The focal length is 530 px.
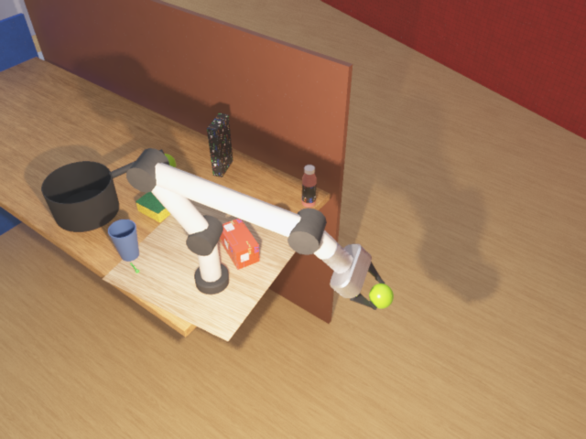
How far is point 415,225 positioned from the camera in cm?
267.0

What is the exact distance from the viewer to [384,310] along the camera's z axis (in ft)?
7.503

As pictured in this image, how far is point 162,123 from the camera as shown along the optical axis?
6.530 ft

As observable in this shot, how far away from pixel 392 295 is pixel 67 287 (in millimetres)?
1676

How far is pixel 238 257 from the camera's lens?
143.1 cm

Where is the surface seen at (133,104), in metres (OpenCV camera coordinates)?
(-0.630, -0.453, 2.089)

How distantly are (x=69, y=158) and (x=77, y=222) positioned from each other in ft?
1.291

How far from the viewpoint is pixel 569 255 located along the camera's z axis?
2520 mm

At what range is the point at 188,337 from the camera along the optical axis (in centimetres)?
218.6

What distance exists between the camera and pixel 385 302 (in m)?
1.259

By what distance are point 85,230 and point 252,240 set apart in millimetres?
516

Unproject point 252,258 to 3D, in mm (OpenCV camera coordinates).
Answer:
(-112, 107, 1461)

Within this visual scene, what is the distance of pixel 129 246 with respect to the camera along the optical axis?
4.730 ft

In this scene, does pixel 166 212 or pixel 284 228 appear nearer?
pixel 284 228

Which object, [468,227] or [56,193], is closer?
[56,193]

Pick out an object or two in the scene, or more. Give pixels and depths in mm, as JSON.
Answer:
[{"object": "cup", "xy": [127, 243], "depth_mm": 1431}, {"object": "bottle", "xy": [309, 187], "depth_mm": 1595}, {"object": "box", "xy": [220, 144], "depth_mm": 1679}]

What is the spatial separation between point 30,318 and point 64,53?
3.780 ft

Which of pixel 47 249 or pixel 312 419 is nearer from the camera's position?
pixel 312 419
